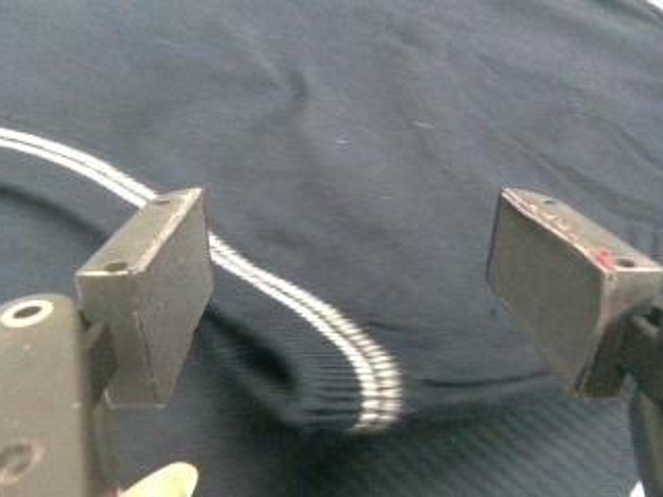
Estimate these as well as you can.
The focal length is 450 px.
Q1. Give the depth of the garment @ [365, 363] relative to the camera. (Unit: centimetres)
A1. 13.2 cm.

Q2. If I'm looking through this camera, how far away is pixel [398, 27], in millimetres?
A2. 248 mm.

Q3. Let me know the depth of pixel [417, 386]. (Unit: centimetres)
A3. 13.1 cm.

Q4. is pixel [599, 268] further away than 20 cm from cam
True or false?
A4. False.

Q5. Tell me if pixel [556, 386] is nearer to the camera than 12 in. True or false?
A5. True.

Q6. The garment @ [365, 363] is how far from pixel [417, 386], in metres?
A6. 0.016 m.

